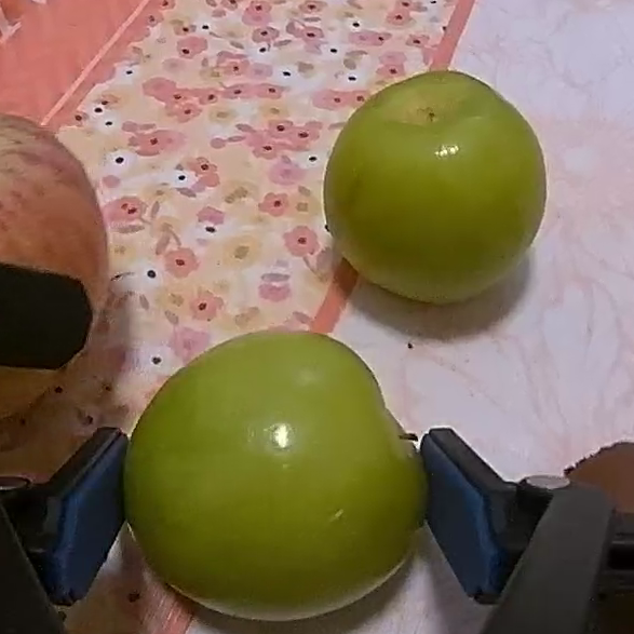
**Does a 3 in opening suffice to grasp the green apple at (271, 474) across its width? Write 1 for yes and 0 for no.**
1

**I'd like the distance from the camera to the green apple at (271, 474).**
11.4 cm

